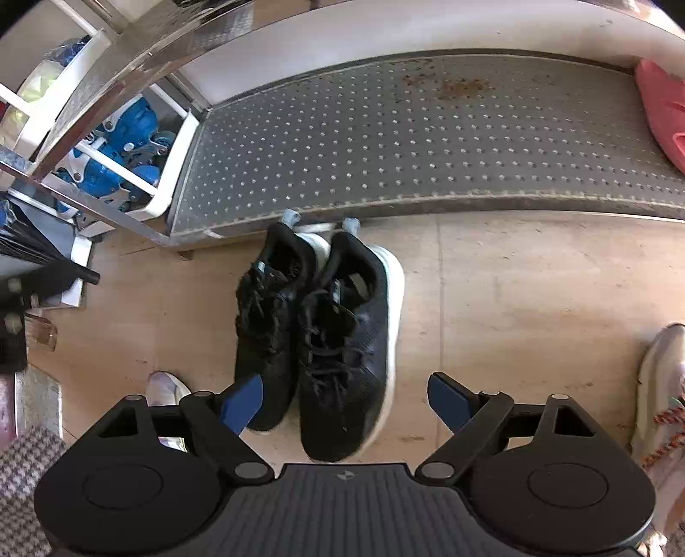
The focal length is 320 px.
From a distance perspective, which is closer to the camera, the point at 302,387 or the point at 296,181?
the point at 302,387

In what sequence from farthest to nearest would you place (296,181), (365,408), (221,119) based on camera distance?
(221,119) → (296,181) → (365,408)

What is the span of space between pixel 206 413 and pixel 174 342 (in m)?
0.447

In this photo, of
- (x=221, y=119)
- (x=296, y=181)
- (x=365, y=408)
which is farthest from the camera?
(x=221, y=119)

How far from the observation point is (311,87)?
0.438 m

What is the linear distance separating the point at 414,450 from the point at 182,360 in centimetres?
35.7

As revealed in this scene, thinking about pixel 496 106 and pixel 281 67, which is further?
pixel 281 67

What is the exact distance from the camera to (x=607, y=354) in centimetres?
25.7

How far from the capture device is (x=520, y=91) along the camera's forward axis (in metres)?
0.316

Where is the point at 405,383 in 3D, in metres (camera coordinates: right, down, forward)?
(0.066, 0.094, 0.328)

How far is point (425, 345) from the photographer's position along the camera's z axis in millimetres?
332

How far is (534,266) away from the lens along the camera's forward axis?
311 millimetres

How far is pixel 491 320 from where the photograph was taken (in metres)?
0.315

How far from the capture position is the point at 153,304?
499 millimetres

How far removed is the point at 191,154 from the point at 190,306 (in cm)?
27.8

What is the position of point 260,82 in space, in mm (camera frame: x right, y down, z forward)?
(-152, -388, 480)

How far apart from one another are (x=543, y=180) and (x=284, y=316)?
31.1 centimetres

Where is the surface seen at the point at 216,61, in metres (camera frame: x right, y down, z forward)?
(-0.221, -0.411, 0.420)

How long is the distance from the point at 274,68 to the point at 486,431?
23.38 inches

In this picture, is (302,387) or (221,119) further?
(221,119)

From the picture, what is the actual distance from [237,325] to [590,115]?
521 millimetres

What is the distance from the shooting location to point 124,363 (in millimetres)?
498

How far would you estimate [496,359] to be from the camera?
0.302 metres
